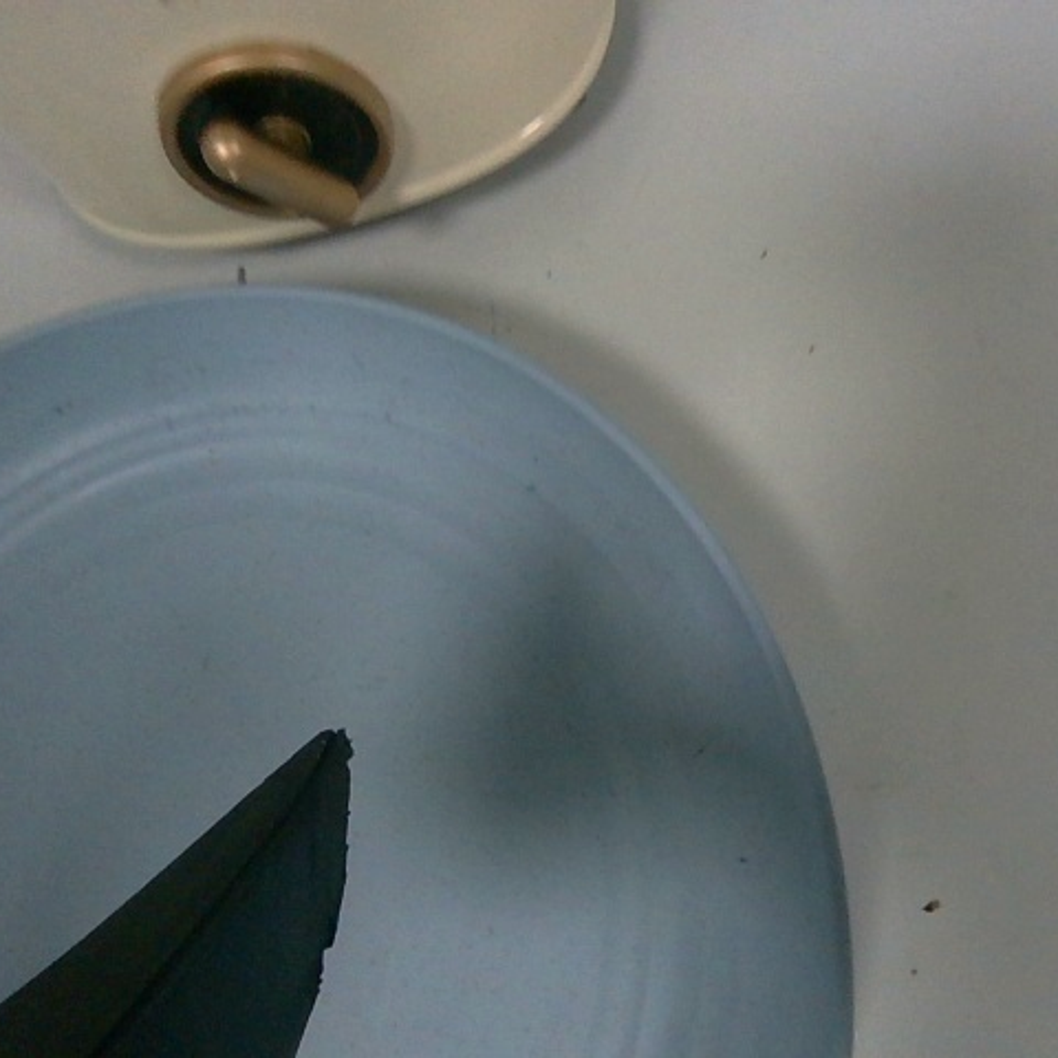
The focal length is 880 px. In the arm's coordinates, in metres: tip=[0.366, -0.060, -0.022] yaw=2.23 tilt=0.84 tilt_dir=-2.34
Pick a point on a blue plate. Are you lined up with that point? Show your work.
Blue plate: pixel (333, 662)
Going straight down, the gripper lands at: (688, 760)
Offset right in the image: about -0.066 m
Offset up in the image: about 0.017 m
Image right, in the arm's axes = (cos(yaw), sin(yaw)) = (cos(2.23), sin(2.23)) = (-0.612, 0.790)
Image up, in the arm's axes = (-sin(yaw), cos(yaw)) = (-0.790, -0.612)
Move = offset right * image right + offset up * image up = -0.066 * (-0.612, 0.790) + 0.017 * (-0.790, -0.612) = (0.027, -0.063) m
Goal = tip + move = (0.366, -0.060) + (0.027, -0.063) = (0.393, -0.123) m
Length of the move = sqrt(0.027^2 + (-0.063)^2) = 0.069 m
Lined up (within 0.02 m)? 0.069 >= 0.02, so no
